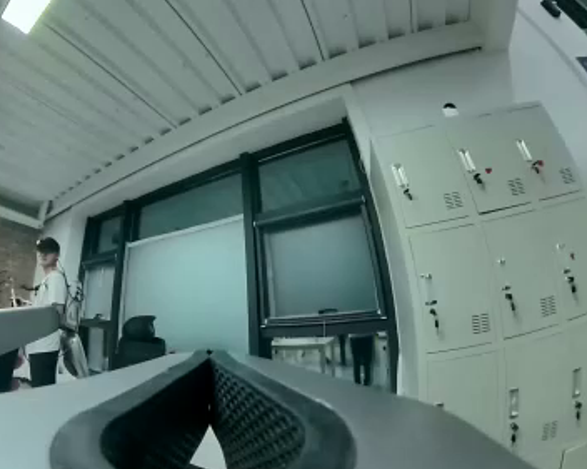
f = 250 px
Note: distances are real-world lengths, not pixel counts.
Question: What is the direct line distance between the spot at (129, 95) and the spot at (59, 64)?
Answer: ~2.1 feet.

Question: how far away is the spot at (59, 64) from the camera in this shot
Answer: ~3.7 feet.

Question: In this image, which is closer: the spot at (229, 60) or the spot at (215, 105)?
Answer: The spot at (229, 60).

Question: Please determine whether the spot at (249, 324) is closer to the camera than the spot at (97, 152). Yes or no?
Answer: Yes.

